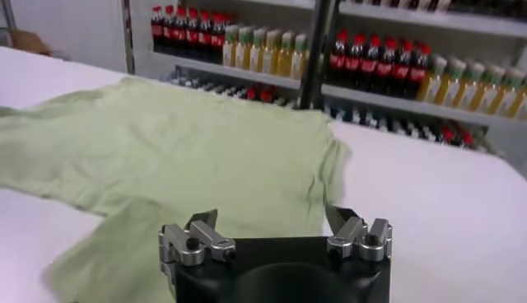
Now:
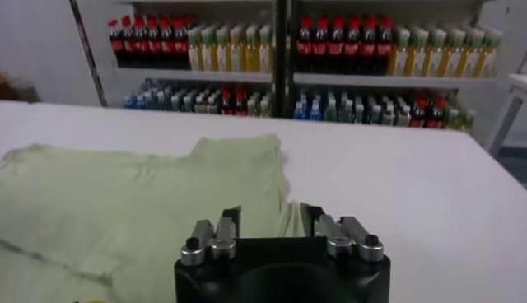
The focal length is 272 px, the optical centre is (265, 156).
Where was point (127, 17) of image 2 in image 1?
[171, 6]
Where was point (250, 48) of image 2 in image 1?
[283, 53]
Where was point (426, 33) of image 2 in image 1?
[464, 65]
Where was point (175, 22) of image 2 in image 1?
[215, 18]
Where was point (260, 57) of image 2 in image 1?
[292, 63]
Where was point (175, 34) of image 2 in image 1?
[214, 28]
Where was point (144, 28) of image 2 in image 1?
[185, 18]
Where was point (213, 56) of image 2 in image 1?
[246, 54]
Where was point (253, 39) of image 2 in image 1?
[288, 44]
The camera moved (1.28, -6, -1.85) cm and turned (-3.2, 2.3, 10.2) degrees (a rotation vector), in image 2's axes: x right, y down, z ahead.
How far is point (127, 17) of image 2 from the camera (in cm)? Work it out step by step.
In image 1: (171, 6)
Lens distortion: small
With the camera's turn undone = (171, 6) rotated by (3.2, -2.3, -10.2) degrees = (128, 4)
Disparity in y = 4 − 17 = -13 px
Pixels from centre = 4 − 156 = -152 px
Depth = (focal length × move down − pixels from centre × move ahead) / disparity = (272 × (-6) − (-152) × (-1.85)) / (-13) = (-1632 − 281.2) / (-13) = -1913.2 / (-13) = 147.2 cm
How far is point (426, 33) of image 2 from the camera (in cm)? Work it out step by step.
In image 1: (464, 65)
Lens distortion: small
With the camera's turn undone = (464, 65) rotated by (3.2, -2.3, -10.2) degrees = (432, 17)
Disparity in y = 17 − 33 = -16 px
Pixels from centre = 17 − 156 = -139 px
Depth = (focal length × move down − pixels from centre × move ahead) / disparity = (272 × (-6) − (-139) × (-1.85)) / (-16) = (-1632 − 257.15) / (-16) = -1889.15 / (-16) = 118.1 cm
